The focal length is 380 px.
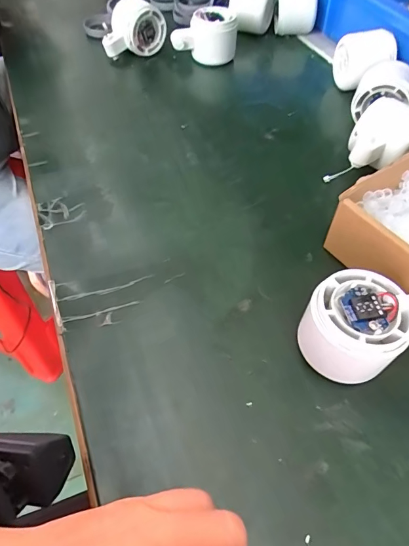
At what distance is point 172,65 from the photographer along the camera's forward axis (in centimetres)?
52.7

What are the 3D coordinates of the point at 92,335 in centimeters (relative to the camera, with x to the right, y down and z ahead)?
(-7.8, 4.3, 26.2)

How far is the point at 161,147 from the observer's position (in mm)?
389

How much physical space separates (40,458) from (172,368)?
9.1 cm

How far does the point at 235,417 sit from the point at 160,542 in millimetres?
104

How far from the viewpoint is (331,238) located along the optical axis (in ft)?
1.006

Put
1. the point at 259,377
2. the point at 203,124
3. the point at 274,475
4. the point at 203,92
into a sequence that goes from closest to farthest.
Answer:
the point at 274,475
the point at 259,377
the point at 203,124
the point at 203,92

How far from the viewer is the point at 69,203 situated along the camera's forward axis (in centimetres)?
34.3

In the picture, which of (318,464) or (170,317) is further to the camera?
(170,317)

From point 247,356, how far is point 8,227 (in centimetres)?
43.9

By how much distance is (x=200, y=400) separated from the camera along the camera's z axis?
24.0cm

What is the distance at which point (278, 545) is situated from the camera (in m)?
0.198

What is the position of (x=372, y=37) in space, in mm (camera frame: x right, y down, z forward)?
(187, -262, 433)

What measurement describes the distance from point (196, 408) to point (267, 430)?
0.045 meters

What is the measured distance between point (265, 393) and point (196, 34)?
45.0 cm

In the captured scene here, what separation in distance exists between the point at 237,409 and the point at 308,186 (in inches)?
8.97

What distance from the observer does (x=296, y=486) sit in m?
0.215

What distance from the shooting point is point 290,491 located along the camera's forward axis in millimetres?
213

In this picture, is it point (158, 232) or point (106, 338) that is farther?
point (158, 232)

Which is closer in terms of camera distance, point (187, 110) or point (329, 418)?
point (329, 418)

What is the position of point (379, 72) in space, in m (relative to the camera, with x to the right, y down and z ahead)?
(0.182, -0.208, 0.404)

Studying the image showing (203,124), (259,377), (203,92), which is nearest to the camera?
(259,377)

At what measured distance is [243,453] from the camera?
0.738 ft
